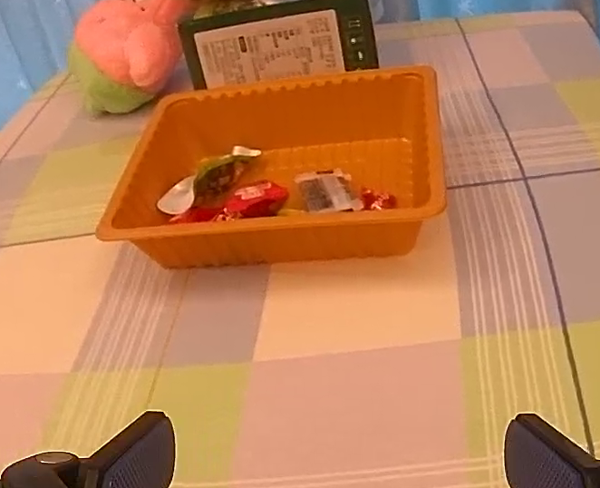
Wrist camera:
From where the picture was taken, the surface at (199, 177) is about 0.584 m away.
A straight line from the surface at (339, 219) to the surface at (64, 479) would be 0.397 m long.
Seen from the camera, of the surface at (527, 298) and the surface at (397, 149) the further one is the surface at (397, 149).
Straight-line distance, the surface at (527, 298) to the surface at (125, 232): 0.307 m.
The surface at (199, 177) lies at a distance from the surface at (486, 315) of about 0.270 m.
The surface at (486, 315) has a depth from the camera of 0.464 m.
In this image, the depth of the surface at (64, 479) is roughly 0.093 m.
